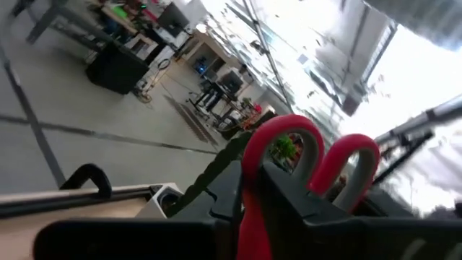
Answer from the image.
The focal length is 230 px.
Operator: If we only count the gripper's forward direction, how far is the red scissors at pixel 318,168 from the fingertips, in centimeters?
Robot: approx. 0.5 cm
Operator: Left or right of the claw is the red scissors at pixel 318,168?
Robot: right
